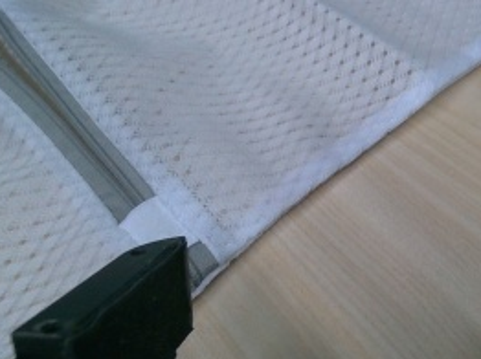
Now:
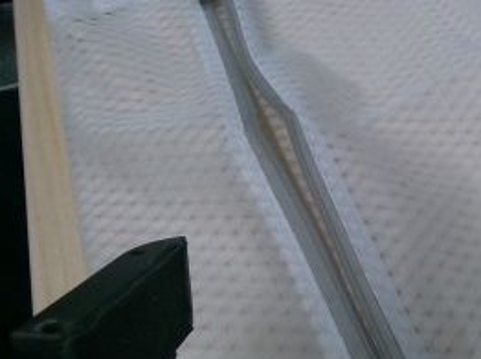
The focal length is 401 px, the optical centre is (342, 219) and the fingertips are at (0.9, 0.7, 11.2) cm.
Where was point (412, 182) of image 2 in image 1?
[148, 55]
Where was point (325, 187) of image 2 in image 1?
[46, 65]
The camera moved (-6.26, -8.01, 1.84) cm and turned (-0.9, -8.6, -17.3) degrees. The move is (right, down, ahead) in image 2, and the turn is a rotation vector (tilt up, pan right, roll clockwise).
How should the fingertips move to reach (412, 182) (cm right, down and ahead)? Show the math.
Same point in image 1: (148, 55)
Lens distortion: small
Without the rotation = (148, 55) rotated by (0.9, 8.6, 17.3) degrees = (270, 16)
Shift in y = 16 - 182 = -166 px
Pixels from centre = 16 - 219 = -203 px
Depth = (focal length · move down - pixels from centre · move ahead) / shift = (401 · (-8.01) - (-203) · 1.84) / (-166) = (-3212.01 - (-373.52)) / (-166) = -2838.49 / (-166) = 17.1 cm
Right of the camera = (x - centre x) · depth / focal length = (412 - 342) · 17.1 / 401 = 3.0 cm
Down from the camera = (y - centre y) · depth / focal length = (182 - 219) · 17.1 / 401 = -1.6 cm
Offset = (right, down, depth) - fingertips = (3.0, -1.6, 17.1) - (0.9, 0.7, 11.2) = (2.1, -2.3, 5.9) cm
Between the fingers? no
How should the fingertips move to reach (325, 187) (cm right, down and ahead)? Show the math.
Same point in image 1: (46, 65)
Lens distortion: small
Without the rotation = (46, 65) rotated by (0.9, 8.6, 17.3) degrees = (181, 4)
Shift in y = 4 - 187 = -183 px
Pixels from centre = 4 - 219 = -215 px
Depth = (focal length · move down - pixels from centre · move ahead) / shift = (401 · (-8.01) - (-215) · 1.84) / (-183) = (-3212.01 - (-395.6)) / (-183) = -2816.41 / (-183) = 15.4 cm
Right of the camera = (x - centre x) · depth / focal length = (325 - 342) · 15.4 / 401 = -0.7 cm
Down from the camera = (y - centre y) · depth / focal length = (187 - 219) · 15.4 / 401 = -1.2 cm
Offset = (right, down, depth) - fingertips = (-0.7, -1.2, 15.4) - (0.9, 0.7, 11.2) = (-1.6, -1.9, 4.2) cm
Between the fingers? no
